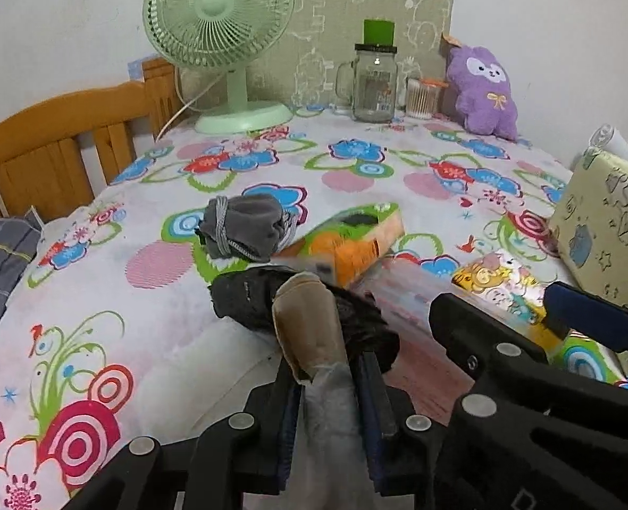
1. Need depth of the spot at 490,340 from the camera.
87 mm.
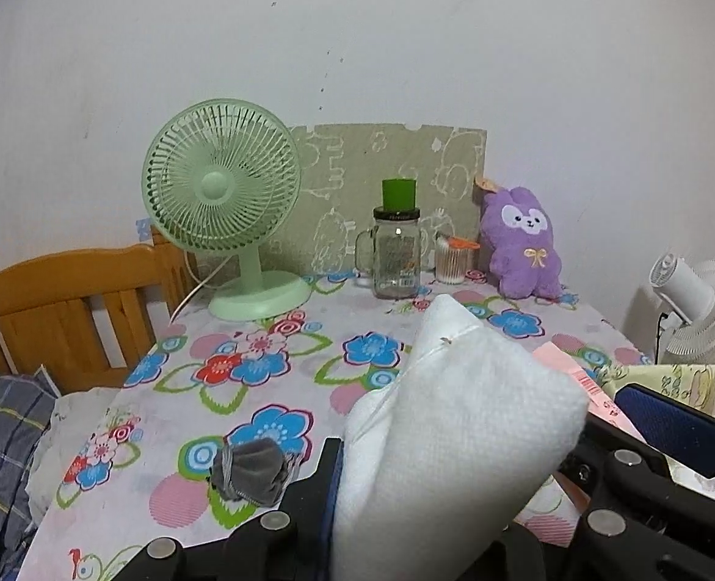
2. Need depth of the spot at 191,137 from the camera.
415 mm.
